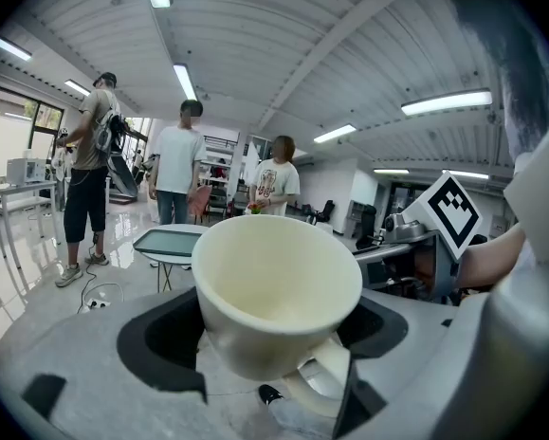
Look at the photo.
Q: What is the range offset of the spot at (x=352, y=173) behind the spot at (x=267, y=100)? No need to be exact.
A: roughly 198 centimeters
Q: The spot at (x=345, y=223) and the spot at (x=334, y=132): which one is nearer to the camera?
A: the spot at (x=334, y=132)
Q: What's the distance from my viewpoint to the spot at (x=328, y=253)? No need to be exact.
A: roughly 11 centimeters
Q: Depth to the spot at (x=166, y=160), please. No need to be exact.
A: roughly 103 centimeters
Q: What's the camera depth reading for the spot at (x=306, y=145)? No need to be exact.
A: roughly 453 centimeters
